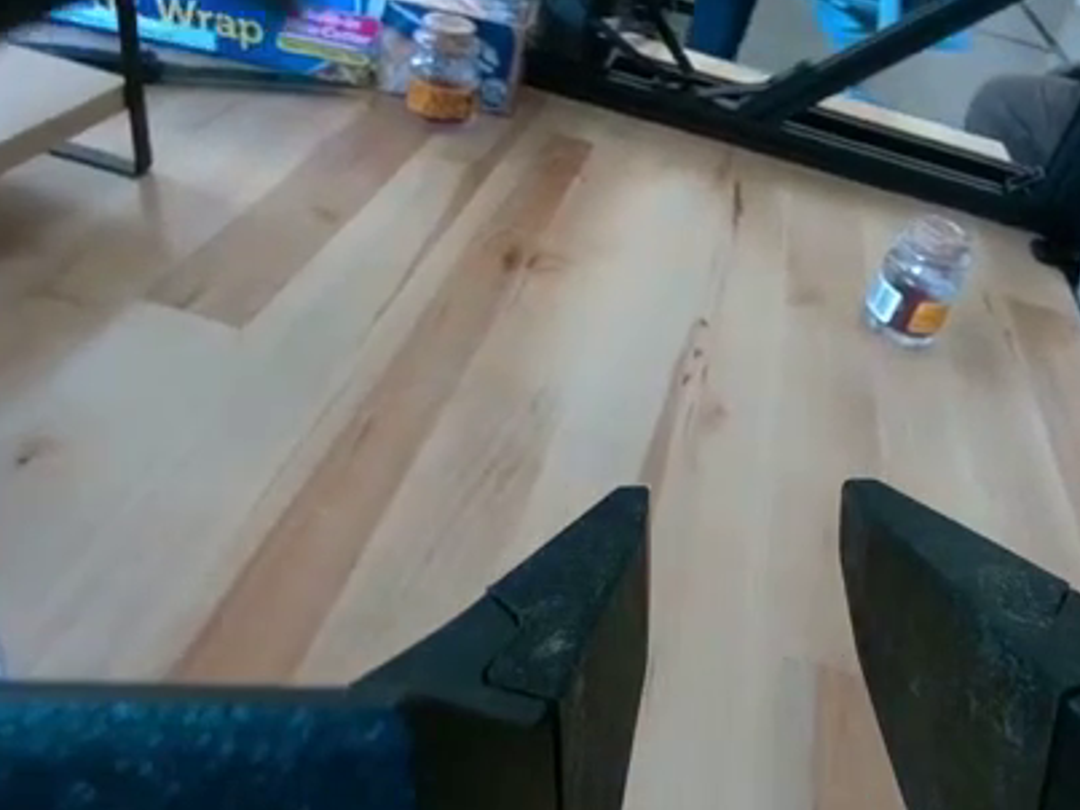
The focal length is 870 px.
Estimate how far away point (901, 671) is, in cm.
8.5
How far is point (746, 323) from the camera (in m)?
0.433
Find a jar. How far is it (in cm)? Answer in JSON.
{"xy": [923, 274], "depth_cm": 43.3}
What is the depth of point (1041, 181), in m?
0.595
